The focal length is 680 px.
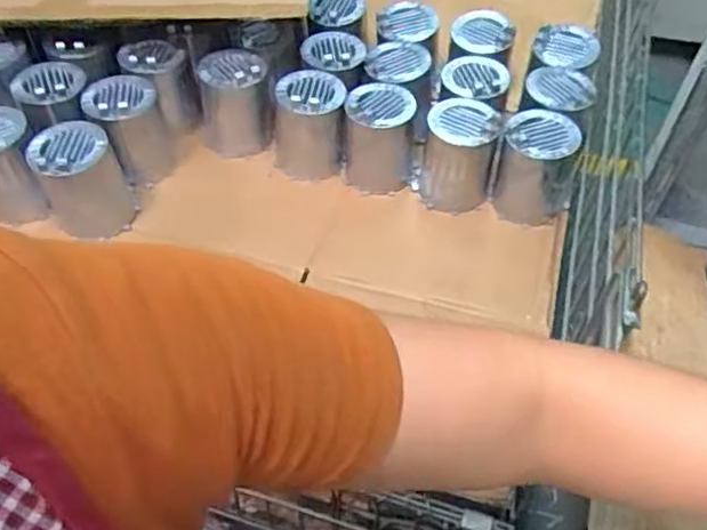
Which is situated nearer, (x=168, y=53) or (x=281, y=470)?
(x=281, y=470)

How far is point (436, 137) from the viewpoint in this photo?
0.80 metres

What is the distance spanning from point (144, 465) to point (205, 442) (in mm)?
22

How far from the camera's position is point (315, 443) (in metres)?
0.27

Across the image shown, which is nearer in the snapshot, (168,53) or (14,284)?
(14,284)

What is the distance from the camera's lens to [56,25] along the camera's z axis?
2.921 feet

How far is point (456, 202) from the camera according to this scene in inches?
34.09

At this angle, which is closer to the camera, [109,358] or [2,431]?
[2,431]

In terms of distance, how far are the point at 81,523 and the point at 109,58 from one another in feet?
2.52

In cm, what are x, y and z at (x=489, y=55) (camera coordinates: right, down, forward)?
(18.0, -27.8, 89.8)

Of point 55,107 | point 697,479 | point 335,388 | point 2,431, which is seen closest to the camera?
point 2,431

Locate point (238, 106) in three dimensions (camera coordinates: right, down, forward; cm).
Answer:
(-15.1, -20.7, 89.0)

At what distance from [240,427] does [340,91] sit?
677mm

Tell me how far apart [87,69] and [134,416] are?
2.512 feet

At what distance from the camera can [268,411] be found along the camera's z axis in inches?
9.93

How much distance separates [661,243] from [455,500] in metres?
0.38

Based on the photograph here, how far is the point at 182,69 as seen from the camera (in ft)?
2.84

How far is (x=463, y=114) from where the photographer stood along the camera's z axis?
819 millimetres

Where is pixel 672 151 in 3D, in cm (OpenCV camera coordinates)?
(27.8, -9.9, 58.9)

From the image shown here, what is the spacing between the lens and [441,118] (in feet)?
2.69

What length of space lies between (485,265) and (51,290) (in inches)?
27.36

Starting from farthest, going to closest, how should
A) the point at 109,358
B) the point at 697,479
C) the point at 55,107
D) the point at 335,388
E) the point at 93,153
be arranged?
the point at 55,107, the point at 93,153, the point at 697,479, the point at 335,388, the point at 109,358

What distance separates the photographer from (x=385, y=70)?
0.88m
